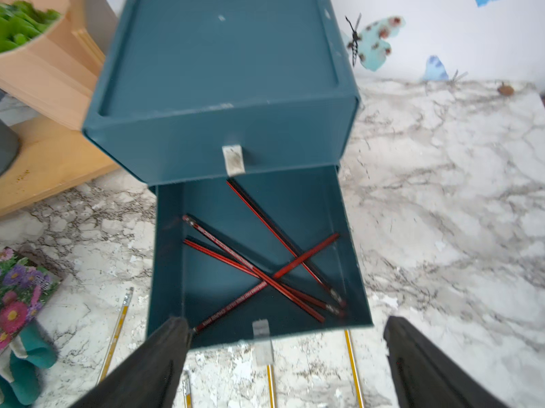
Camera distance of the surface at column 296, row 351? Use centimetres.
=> Around 28.7 centimetres
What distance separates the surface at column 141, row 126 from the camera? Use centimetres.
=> Around 15.5 centimetres
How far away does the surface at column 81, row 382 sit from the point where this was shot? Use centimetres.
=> Around 29.6 centimetres
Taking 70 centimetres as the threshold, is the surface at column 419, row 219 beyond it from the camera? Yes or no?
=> No
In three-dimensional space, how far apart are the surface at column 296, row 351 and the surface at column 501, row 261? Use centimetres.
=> Around 30.0 centimetres
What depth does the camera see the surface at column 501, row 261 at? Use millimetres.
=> Around 303 millimetres
